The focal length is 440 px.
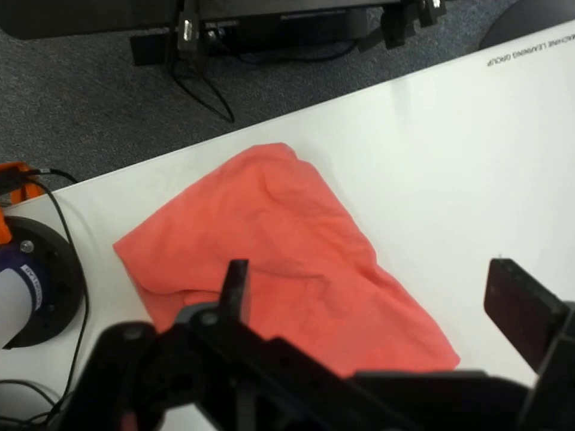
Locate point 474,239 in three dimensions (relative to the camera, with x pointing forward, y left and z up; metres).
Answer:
(0.567, -0.239, -0.030)

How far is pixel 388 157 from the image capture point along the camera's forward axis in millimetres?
533

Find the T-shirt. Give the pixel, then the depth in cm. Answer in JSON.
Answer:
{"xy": [268, 221], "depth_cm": 50.9}

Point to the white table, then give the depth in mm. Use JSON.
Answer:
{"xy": [508, 180], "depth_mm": 555}

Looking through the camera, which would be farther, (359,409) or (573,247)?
(573,247)

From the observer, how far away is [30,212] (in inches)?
19.74

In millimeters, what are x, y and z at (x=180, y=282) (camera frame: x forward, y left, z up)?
(515, 126, -79)

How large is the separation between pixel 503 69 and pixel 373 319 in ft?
1.126

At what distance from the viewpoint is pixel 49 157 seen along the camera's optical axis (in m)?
1.194

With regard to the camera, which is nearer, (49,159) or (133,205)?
(133,205)

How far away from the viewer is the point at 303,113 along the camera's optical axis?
513 mm

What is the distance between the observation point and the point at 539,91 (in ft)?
1.753

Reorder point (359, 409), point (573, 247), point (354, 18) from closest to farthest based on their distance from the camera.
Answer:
point (359, 409) < point (573, 247) < point (354, 18)

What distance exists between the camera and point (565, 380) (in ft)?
0.281

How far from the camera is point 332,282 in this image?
0.537 metres

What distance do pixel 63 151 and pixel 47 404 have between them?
0.815 m

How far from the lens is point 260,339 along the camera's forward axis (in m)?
0.100

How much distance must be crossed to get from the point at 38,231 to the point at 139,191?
11.8 centimetres

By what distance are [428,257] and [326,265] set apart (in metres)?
0.139
